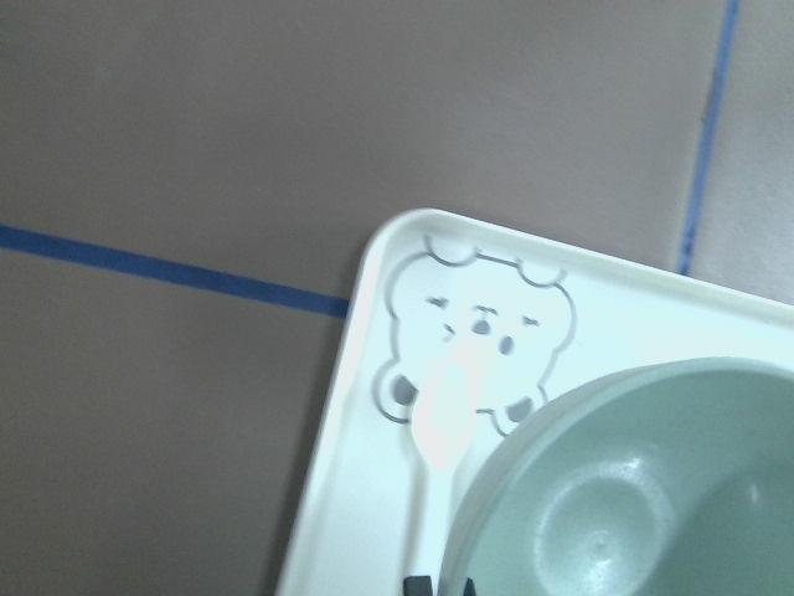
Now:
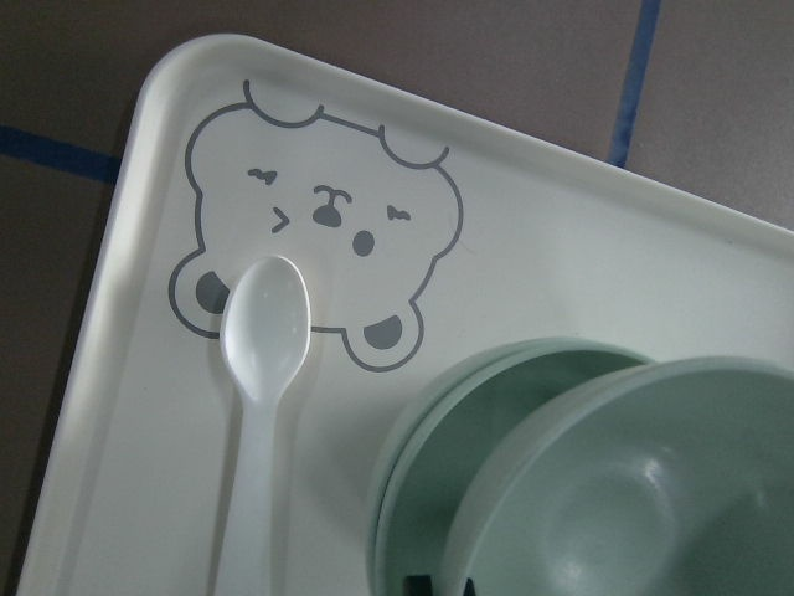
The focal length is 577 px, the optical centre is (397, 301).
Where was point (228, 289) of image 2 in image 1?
[414, 387]
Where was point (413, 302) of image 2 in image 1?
[540, 385]
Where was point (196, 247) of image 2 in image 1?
[391, 357]
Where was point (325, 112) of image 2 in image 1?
[480, 253]
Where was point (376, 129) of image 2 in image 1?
[515, 262]
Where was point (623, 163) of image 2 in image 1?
[686, 270]
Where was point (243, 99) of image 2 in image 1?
[425, 249]
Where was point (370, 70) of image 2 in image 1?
[508, 217]
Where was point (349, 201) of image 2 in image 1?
[496, 315]
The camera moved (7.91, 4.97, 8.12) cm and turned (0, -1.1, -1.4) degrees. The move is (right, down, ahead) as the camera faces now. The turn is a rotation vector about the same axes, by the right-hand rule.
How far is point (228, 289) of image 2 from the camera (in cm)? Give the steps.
Same point in image 1: (414, 387)
Lens distortion: small
Without the rotation = (414, 387) rotated by (0, 1.1, 1.4) degrees = (423, 388)
Parallax in x = 423 - 228 = 195 px
Pixels from centre = 423 - 397 = 26 px
Depth = (focal length · move right - pixels from centre · move ahead) / parallax = (577 · 7.91 - 26 · 8.12) / 195 = (4564.07 - 211.12) / 195 = 4352.95 / 195 = 22.3 cm
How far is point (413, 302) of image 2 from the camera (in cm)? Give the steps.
Same point in image 1: (540, 385)
Lens distortion: small
Without the rotation = (540, 385) rotated by (0, 1.1, 1.4) degrees = (550, 389)
Parallax in x = 550 - 413 = 137 px
Pixels from centre = 550 - 397 = 153 px
Depth = (focal length · move right - pixels from centre · move ahead) / parallax = (577 · 7.91 - 153 · 8.12) / 137 = (4564.07 - 1242.36) / 137 = 3321.71 / 137 = 24.2 cm
